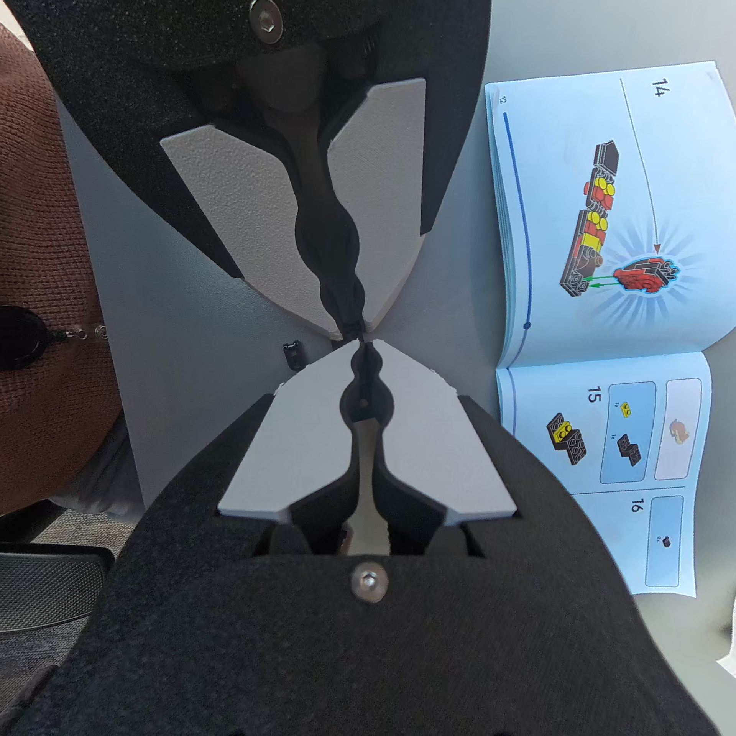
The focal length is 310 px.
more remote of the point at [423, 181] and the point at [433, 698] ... the point at [423, 181]
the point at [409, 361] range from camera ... 11 centimeters
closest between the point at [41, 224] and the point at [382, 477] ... the point at [382, 477]
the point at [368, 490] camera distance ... 16 centimeters
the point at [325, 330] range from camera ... 13 centimeters
